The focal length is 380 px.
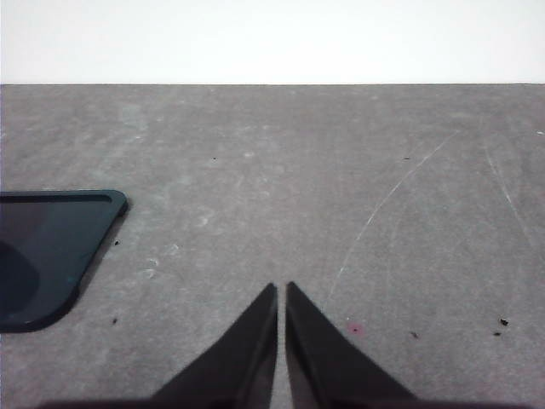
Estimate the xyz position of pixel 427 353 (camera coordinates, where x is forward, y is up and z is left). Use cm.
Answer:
(23.4, -9.1, -9.0)

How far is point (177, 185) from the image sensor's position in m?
0.400

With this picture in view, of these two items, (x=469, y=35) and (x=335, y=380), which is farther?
(x=469, y=35)

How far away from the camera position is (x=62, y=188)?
39.4 cm

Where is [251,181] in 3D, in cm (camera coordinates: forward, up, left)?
(40.6, 2.4, 2.9)

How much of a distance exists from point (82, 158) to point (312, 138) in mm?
279

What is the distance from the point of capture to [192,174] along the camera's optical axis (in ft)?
1.374

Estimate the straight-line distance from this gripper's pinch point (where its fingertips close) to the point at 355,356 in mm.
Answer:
46

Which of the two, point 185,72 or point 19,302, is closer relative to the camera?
point 19,302

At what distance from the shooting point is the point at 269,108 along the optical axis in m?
0.584

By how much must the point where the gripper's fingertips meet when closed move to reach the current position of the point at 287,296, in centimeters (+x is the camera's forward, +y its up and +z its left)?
(-1.4, 0.3, -0.1)

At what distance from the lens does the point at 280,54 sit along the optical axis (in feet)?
2.142

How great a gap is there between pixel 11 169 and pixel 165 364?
334 millimetres

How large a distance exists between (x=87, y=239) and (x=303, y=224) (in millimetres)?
183

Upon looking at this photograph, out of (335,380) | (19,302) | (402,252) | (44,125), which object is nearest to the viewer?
(335,380)

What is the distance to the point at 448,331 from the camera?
0.247 m

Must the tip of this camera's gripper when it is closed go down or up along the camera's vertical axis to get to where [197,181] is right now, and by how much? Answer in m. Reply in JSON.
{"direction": "up", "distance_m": 0.052}

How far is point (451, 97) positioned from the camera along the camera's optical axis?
0.621 meters

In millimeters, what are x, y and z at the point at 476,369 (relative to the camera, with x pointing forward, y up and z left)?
(225, -97, -115)

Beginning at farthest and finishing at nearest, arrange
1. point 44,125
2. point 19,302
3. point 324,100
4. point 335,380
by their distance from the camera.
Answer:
point 324,100
point 44,125
point 19,302
point 335,380

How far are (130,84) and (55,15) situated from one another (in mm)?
151

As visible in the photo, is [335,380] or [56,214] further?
[56,214]

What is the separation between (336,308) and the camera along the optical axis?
0.861 feet

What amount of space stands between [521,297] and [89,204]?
14.46 inches

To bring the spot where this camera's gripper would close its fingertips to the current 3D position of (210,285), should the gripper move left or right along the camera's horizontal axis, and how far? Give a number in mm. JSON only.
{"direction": "left", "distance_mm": 51}

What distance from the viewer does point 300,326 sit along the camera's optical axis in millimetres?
92

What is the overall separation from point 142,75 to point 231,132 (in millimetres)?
275
